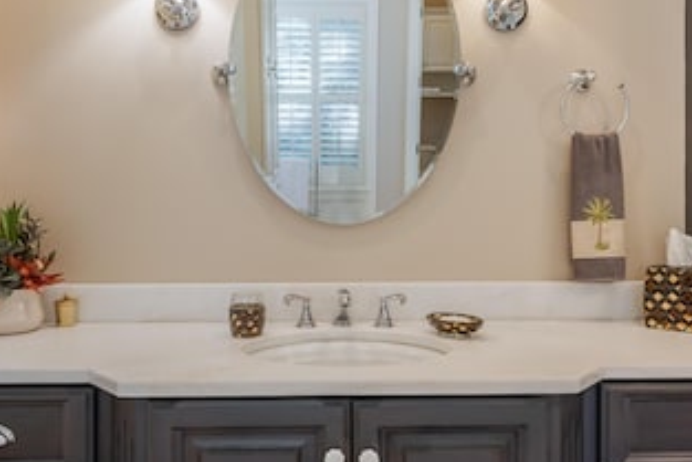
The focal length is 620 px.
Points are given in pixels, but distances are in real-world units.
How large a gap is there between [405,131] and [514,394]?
827mm

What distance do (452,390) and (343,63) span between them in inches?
37.6

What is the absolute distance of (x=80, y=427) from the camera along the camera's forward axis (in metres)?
1.12

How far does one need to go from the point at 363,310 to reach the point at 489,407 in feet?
2.00

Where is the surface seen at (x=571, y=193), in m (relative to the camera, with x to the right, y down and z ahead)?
(0.61, -0.10, 1.68)

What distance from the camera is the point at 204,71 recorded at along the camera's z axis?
169 centimetres

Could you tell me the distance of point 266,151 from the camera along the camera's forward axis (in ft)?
5.49

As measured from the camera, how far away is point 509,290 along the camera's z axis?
1.67m

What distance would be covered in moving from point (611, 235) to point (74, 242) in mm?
1427

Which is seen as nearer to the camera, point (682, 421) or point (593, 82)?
point (682, 421)

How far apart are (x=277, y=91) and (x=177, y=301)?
2.03 ft

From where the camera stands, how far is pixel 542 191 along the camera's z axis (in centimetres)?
171

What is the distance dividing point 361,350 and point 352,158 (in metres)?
0.52

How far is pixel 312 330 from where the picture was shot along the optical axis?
1.55 metres

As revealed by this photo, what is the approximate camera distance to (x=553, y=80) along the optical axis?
1.71 meters

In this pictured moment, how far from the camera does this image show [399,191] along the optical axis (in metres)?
1.68

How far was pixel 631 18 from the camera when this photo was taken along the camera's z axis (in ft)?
5.65

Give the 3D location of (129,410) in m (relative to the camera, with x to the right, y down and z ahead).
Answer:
(-0.38, 0.32, 1.08)

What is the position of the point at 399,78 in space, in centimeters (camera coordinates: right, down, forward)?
(14, -40, 168)

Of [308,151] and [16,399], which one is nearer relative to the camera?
[16,399]

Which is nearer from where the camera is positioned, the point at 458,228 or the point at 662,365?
the point at 662,365
